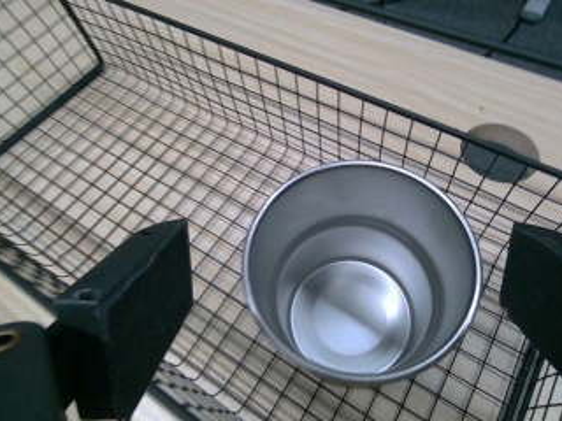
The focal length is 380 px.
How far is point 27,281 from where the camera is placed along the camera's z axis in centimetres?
14.6

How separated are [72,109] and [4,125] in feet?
0.176

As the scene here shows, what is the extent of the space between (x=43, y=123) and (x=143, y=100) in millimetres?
77

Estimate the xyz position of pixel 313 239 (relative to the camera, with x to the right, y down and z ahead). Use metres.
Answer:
(0.014, 0.013, 0.166)

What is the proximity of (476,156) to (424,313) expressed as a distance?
13.3cm

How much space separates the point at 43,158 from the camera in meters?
0.283

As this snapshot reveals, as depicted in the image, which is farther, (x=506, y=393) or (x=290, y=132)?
(x=290, y=132)

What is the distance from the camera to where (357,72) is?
0.291 meters

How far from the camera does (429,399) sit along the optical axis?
0.573 feet

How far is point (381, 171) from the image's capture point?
0.462 feet

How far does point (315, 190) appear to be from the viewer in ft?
0.490

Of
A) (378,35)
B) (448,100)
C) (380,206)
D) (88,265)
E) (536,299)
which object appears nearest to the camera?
(536,299)

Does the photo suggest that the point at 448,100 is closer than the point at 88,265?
No

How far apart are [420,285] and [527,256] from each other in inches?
3.19

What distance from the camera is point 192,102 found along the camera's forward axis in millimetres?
293

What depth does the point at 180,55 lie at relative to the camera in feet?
1.061

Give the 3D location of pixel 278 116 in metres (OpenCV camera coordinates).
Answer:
(-0.001, -0.067, 0.272)

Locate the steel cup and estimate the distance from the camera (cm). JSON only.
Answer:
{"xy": [362, 267], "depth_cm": 17.1}
